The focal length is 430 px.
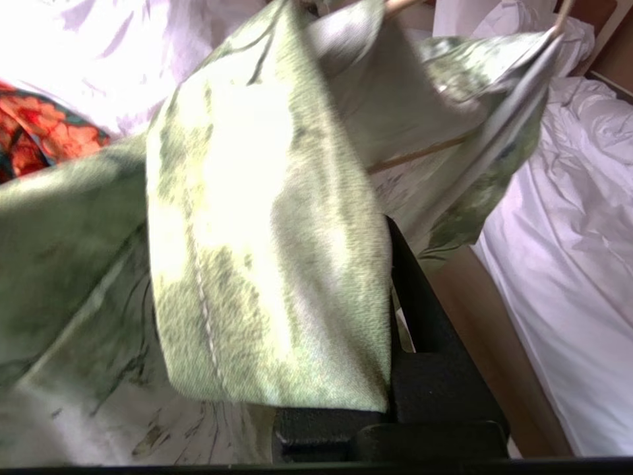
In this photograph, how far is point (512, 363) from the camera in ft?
4.329

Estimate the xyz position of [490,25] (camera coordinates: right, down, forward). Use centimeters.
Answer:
(68.4, -83.6, 166.6)

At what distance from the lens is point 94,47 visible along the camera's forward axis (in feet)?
2.426

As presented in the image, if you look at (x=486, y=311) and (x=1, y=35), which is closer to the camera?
(x=1, y=35)

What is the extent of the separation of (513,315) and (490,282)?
0.164 meters

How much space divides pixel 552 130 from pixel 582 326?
774 millimetres

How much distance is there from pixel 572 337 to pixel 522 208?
1.240 ft

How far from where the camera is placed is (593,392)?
1093 mm

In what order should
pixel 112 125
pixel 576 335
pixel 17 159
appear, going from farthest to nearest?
pixel 576 335 → pixel 112 125 → pixel 17 159

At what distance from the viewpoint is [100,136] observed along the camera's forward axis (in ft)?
2.430

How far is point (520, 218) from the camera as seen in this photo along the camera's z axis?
1230mm

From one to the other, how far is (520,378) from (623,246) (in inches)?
19.20

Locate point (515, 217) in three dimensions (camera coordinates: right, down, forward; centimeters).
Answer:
(58.2, -5.9, 123.8)

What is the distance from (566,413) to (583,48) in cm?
164.1

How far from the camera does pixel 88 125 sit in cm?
75.2

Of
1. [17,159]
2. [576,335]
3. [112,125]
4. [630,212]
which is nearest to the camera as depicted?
[17,159]

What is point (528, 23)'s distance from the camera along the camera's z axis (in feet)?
5.445

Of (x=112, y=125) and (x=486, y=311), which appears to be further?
(x=486, y=311)

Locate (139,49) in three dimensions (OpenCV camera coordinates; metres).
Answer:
(-0.318, -0.336, 0.758)

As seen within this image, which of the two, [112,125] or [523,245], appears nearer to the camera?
[112,125]

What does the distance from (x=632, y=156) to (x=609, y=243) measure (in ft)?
1.326

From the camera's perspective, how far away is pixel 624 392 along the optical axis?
3.409 feet

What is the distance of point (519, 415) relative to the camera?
1324mm
